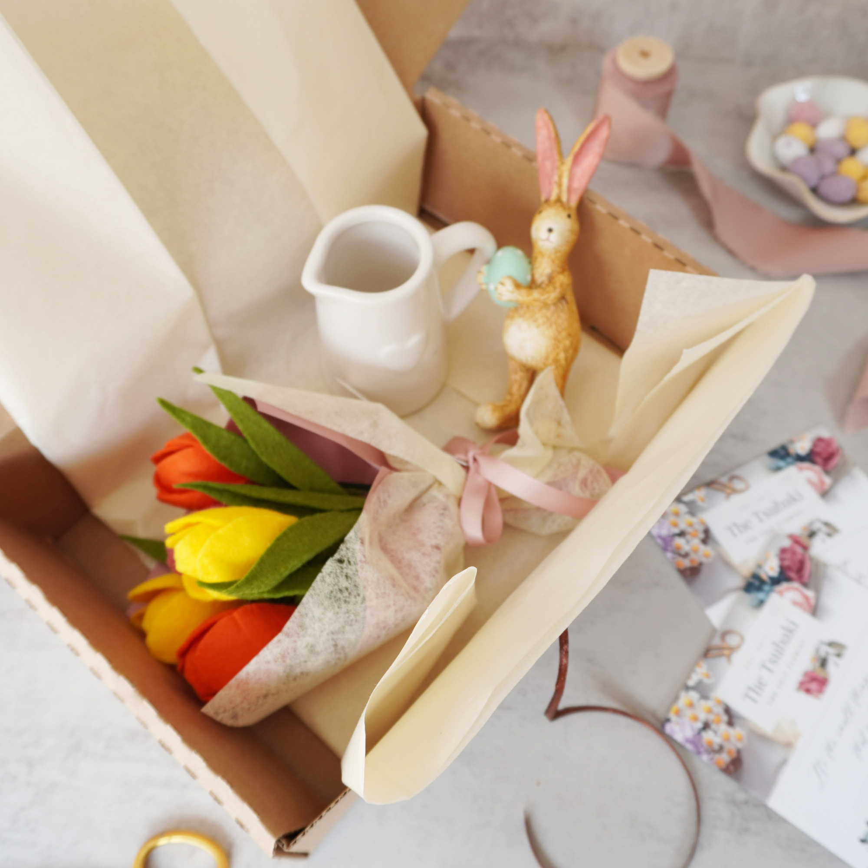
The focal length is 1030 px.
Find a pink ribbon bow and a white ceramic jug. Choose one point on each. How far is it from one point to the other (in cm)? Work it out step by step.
Pink ribbon bow: at (510, 481), depth: about 46.7 cm
White ceramic jug: at (388, 302), depth: about 46.1 cm
Difference across the image: about 9.7 cm
Depth difference = 46.7 - 46.1 = 0.6 cm
Total distance = sqrt(difference across the image^2 + depth difference^2) = sqrt(9.7^2 + 0.6^2) = 9.7 cm
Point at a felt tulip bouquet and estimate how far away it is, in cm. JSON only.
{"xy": [283, 559], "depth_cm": 41.5}
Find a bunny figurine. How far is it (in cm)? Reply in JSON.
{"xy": [551, 275], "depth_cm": 47.6}
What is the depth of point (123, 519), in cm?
52.3
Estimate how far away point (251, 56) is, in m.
0.490
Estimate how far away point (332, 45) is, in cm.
50.9
